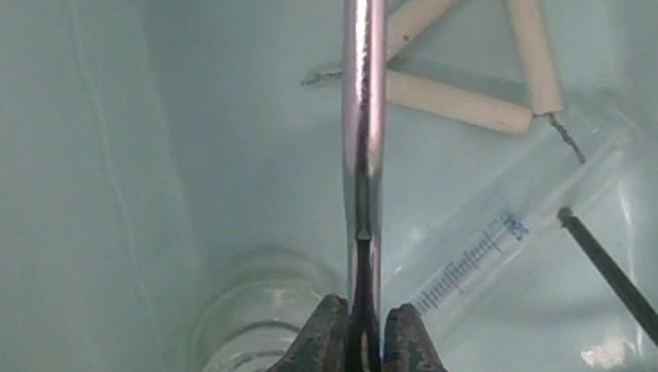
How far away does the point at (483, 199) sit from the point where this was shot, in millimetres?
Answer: 270
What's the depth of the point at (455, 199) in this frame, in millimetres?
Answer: 269
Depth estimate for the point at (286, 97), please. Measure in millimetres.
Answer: 262
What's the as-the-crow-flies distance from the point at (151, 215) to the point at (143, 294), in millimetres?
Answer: 33
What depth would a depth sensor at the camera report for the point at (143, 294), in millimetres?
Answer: 229
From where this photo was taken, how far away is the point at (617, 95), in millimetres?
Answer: 265
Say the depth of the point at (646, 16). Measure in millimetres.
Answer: 252
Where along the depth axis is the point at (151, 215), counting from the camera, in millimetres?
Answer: 253
